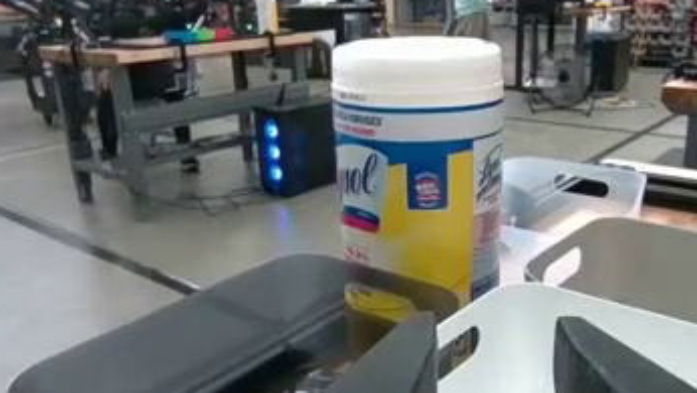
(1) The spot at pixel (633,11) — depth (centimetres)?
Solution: 513.2 cm
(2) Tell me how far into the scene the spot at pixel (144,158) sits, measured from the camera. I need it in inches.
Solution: 132.6 in
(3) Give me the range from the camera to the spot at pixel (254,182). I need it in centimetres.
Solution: 379.2 cm
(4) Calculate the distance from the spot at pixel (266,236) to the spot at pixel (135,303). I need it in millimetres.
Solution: 725 mm
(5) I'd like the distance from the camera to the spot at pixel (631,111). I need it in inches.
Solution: 190.1 in
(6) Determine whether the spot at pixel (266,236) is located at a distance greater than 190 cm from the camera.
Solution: yes
